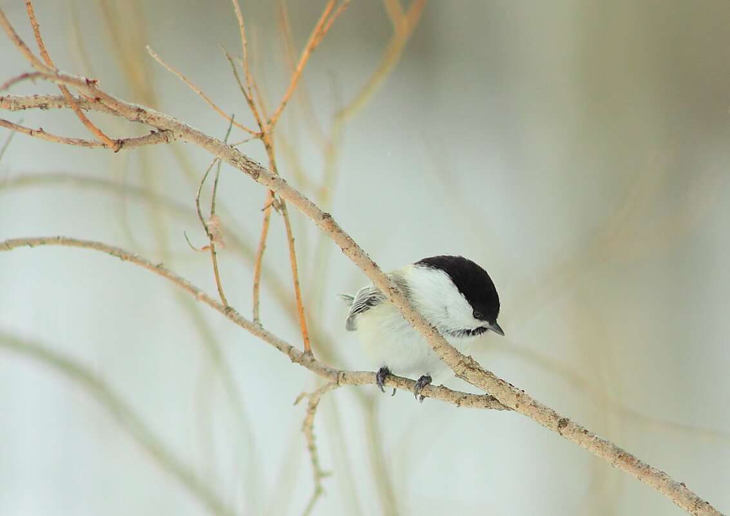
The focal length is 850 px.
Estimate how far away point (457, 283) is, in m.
0.348
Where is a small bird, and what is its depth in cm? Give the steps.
Location: (437, 303)
Endpoints: (364, 350), (491, 279)
Apparent size = sqrt((491 - 364)^2 + (350 - 279)^2) = 145 px
True size ≈ 6.0 cm
Distance from the camera = focal length * true size / apparent size = 850 * 6.0 / 145 = 35.2 cm
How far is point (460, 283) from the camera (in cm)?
34.7
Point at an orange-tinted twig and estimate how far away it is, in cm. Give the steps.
Location: (296, 279)
Endpoints: (283, 200), (307, 352)
Apparent size = sqrt((307 - 283)^2 + (352 - 200)^2) = 154 px
True size ≈ 5.1 cm
Distance from the camera = focal length * true size / apparent size = 850 * 5.1 / 154 = 28.1 cm
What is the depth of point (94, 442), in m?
0.517
